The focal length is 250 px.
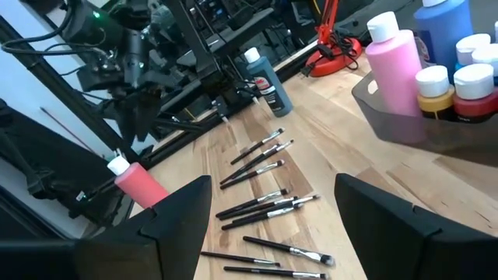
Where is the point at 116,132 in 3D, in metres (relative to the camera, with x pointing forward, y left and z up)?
(0.738, 0.407, 0.023)

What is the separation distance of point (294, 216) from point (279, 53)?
407.7 centimetres

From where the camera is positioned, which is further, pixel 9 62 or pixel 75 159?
pixel 9 62

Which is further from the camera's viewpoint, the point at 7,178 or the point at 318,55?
the point at 7,178

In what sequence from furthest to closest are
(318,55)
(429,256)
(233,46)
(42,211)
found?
(42,211) → (233,46) → (318,55) → (429,256)

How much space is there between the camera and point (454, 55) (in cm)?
28.8

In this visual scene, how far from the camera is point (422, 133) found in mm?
304

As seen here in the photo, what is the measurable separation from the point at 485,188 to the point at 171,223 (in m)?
0.309

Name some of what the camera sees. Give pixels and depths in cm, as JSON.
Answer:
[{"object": "paintbrushes", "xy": [261, 207], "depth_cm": 38.8}, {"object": "bin", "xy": [405, 120], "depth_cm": 31.0}]

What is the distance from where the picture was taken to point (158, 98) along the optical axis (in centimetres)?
43.8

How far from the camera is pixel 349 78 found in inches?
22.27

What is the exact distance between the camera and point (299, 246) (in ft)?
1.004

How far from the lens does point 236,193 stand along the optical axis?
0.454 meters

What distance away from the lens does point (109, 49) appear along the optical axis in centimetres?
41.8

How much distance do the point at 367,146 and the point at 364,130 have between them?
41mm

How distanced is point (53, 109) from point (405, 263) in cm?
386.5

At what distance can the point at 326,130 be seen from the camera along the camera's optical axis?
1.507 feet

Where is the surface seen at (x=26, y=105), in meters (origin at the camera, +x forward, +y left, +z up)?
(2.898, 2.659, 0.407)
